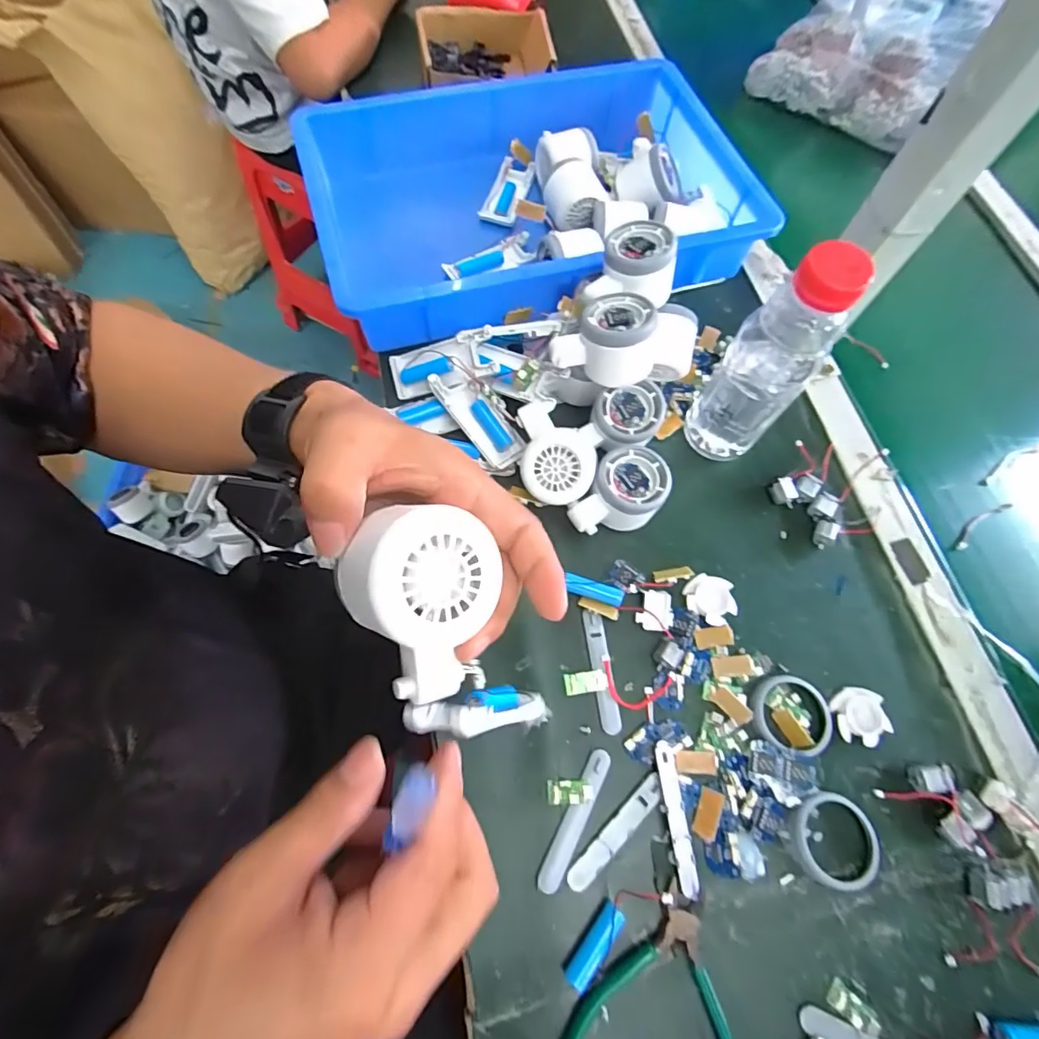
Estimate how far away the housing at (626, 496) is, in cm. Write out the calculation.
Edge pixels: (570, 505), (663, 505)
True span ≈ 7.8 cm
Span in the image = 663 − 570 = 93 px
Focal length ≈ 510 px
Distance = focal length × true span ÷ span in the image = 510 × 7.8 ÷ 93 = 42.8 cm
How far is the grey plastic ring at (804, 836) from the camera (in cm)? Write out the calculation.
Edge pixels: (835, 792), (835, 891)
True span ≈ 6.9 cm
Span in the image = 891 − 792 = 99 px
Distance = focal length × true span ÷ span in the image = 510 × 6.9 ÷ 99 = 35.5 cm
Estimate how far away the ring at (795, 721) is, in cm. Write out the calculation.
Edge pixels: (752, 717), (832, 717)
True span ≈ 6.1 cm
Span in the image = 832 − 752 = 80 px
Distance = focal length × true span ÷ span in the image = 510 × 6.1 ÷ 80 = 38.9 cm
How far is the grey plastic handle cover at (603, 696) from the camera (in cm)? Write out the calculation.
Edge pixels: (591, 612), (613, 735)
True span ≈ 9.8 cm
Span in the image = √((613 − 591)² + (735 − 612)²) = 125 px
Distance = focal length × true span ÷ span in the image = 510 × 9.8 ÷ 125 = 40.0 cm
